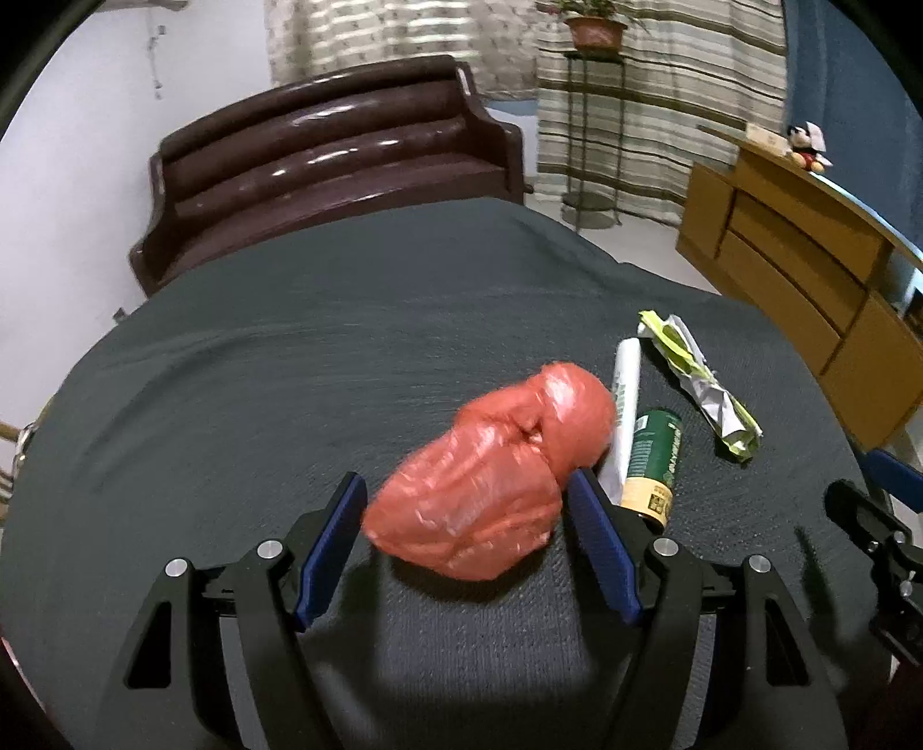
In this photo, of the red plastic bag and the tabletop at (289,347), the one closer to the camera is the red plastic bag.
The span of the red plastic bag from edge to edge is 49 millimeters.
